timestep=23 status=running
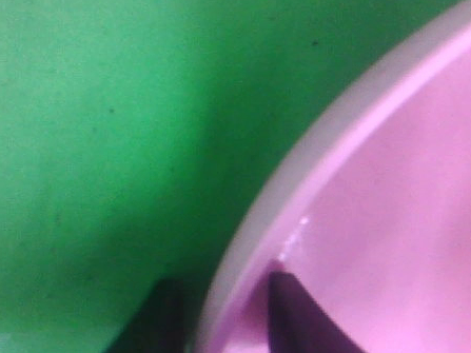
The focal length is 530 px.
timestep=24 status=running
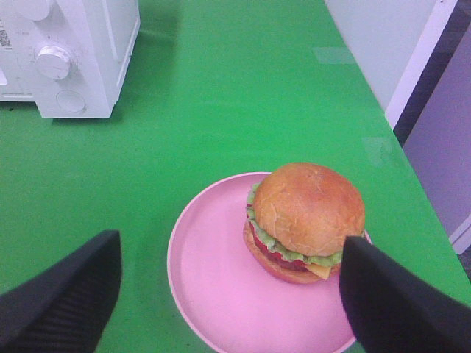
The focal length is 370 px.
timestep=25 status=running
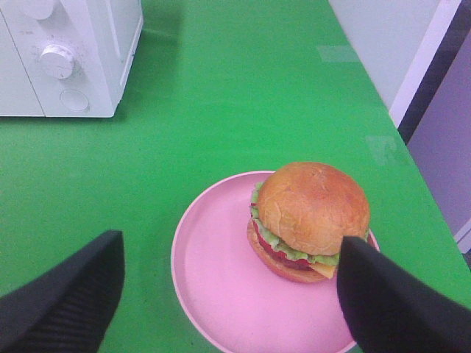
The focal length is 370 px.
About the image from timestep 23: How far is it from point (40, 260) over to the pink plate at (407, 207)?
3.2 inches
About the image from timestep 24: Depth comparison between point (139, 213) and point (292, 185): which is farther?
point (139, 213)
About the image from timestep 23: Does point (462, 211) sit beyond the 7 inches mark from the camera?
no
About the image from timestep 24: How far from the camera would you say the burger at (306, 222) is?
12.7 inches
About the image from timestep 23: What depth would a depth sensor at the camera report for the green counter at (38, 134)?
4.2 inches
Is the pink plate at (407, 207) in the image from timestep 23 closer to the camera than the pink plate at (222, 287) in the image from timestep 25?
yes
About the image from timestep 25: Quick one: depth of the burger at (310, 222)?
12.7 inches
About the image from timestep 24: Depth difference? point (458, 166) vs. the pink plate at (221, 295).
25.8 inches
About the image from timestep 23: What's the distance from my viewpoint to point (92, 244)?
4.6 inches
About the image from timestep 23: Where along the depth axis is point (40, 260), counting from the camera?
4.6 inches
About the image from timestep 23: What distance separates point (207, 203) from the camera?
4.7 inches
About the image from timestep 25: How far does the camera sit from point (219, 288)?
14.3 inches
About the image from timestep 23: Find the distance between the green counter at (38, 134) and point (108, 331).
2.0 inches
